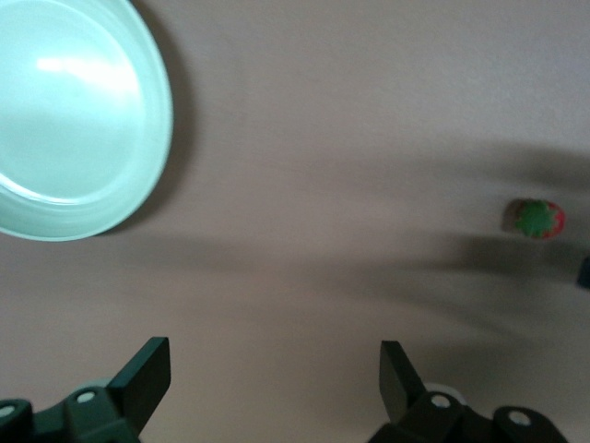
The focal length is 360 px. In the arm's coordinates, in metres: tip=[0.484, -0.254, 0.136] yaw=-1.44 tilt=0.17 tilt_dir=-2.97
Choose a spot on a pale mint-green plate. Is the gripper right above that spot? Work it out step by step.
Pale mint-green plate: pixel (87, 99)
Where the gripper would land: (283, 257)
Gap right in the image ≈ -0.140 m
Gap up in the image ≈ 0.128 m
Image right, in the arm's axes = (cos(yaw), sin(yaw)) = (cos(-1.44), sin(-1.44)) = (0.130, -0.991)
Image up, in the arm's axes = (-sin(yaw), cos(yaw)) = (0.991, 0.130)
Move = gap right · image right + gap up · image up = -0.140 · (0.130, -0.991) + 0.128 · (0.991, 0.130) = (0.109, 0.155) m
Target = tip + move = (0.484, -0.254) + (0.109, 0.155) = (0.593, -0.099) m
Length of the move = √(0.109² + 0.155²) = 0.189 m
Lined up (within 0.02 m)? 0.189 ≥ 0.02, so no
